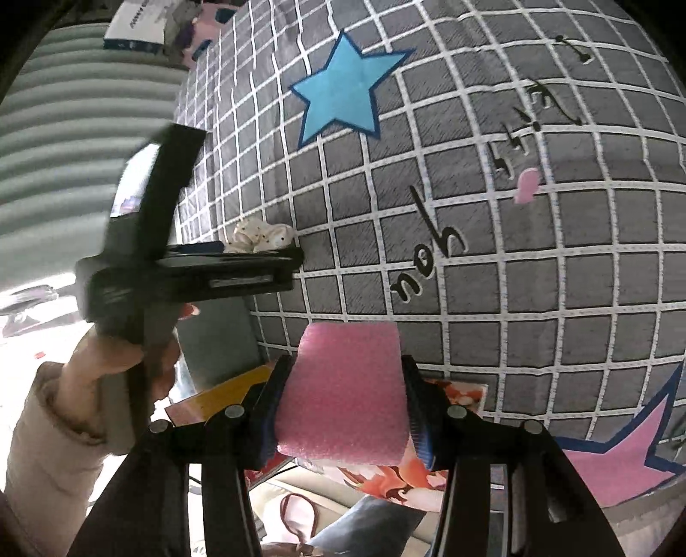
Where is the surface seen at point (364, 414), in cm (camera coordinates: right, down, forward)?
(0.6, 4.2, 8.5)

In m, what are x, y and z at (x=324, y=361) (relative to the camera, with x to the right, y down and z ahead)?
(-0.009, 0.029, 0.108)

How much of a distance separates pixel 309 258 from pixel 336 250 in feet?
0.107

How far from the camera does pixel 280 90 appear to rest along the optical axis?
0.718 ft

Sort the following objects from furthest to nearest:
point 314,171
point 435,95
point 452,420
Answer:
point 314,171 → point 435,95 → point 452,420

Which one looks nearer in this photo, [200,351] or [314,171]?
[314,171]

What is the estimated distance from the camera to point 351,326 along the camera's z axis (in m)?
0.129

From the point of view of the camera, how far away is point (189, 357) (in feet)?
0.796

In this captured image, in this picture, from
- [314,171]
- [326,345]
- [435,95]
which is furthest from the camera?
[314,171]

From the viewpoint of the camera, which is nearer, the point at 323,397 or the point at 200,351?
the point at 323,397

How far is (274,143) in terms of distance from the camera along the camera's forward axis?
23.7 centimetres

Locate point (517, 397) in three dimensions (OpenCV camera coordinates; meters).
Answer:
(0.123, 0.076, 0.151)

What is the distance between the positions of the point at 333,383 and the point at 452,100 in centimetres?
18.8

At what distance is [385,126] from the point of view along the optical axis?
169mm

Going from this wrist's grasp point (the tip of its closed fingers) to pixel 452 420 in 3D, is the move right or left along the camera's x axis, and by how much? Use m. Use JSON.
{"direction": "right", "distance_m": 0.032}

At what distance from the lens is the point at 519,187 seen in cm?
12.7

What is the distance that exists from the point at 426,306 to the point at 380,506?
44.8 centimetres

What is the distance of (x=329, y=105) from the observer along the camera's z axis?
0.628 ft

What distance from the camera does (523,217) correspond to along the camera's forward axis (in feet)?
0.428

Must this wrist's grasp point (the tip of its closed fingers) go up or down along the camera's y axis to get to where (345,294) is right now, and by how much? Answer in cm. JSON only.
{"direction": "up", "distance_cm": 3.5}

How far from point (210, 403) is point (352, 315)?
15.7 cm

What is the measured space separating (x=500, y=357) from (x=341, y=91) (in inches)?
9.77

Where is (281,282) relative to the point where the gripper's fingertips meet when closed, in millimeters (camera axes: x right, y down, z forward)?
(-41, -43, 32)

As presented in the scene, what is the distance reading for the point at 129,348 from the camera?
0.335 feet

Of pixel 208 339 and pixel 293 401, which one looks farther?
pixel 208 339

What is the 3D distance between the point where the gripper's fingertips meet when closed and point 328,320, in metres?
0.112

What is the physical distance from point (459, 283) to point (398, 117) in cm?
12.9
